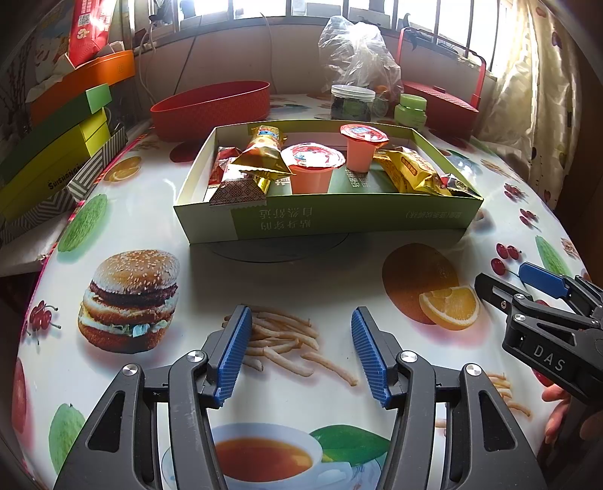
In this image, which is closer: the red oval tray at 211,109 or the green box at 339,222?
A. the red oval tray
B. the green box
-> B
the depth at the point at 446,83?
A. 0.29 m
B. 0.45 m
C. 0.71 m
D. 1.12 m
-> B
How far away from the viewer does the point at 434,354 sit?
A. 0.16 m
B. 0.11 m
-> B
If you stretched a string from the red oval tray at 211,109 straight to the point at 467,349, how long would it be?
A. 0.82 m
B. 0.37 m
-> B
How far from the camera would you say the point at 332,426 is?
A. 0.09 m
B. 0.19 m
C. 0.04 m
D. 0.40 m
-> A
